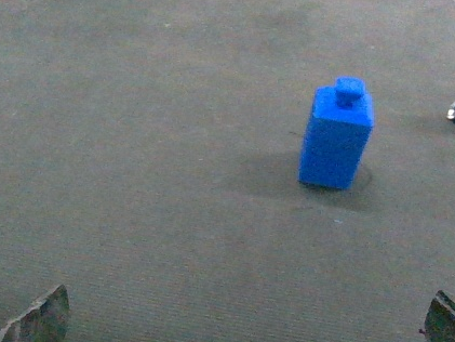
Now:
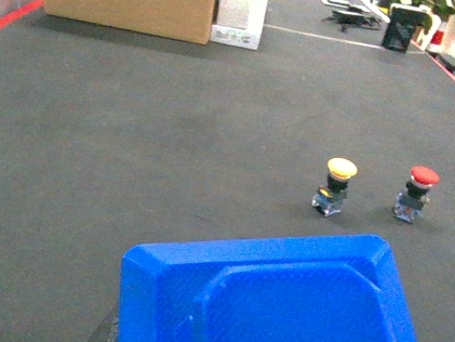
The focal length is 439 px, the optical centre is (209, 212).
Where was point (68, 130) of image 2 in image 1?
[124, 34]
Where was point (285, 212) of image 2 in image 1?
[412, 126]
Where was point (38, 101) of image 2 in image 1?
[88, 3]
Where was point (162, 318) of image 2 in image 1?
moved
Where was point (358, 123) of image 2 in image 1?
out of view
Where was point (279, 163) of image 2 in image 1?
[394, 66]
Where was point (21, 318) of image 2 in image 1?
[67, 264]
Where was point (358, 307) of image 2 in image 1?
moved
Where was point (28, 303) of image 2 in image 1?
[77, 244]
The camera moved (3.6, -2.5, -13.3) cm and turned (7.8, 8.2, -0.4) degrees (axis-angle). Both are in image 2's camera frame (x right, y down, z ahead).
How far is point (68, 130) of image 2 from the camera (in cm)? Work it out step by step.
Match in image 1: (124, 34)
Lens distortion: small
Without the rotation = (124, 34) rotated by (-7.8, -8.2, 0.4) degrees = (63, 94)
Disparity in y = 94 - 130 = -36 px
Pixels from centre = 94 - 212 = -118 px
Depth = (focal length * move down - pixels from centre * move ahead) / disparity = (439 * (-2.5) - (-118) * (-13.3)) / (-36) = (-1097.5 - 1569.4) / (-36) = -2666.9 / (-36) = 74.1 cm
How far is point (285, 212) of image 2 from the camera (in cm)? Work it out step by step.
Match in image 1: (412, 126)
Lens distortion: small
Without the rotation = (412, 126) rotated by (-7.8, -8.2, 0.4) degrees = (338, 191)
Disparity in x = 338 - 285 = 53 px
Pixels from centre = 338 - 209 = 129 px
Depth = (focal length * move right - pixels from centre * move ahead) / disparity = (439 * 3.6 - 129 * (-13.3)) / 53 = (1580.4 - (-1715.7)) / 53 = 3296.1 / 53 = 62.2 cm
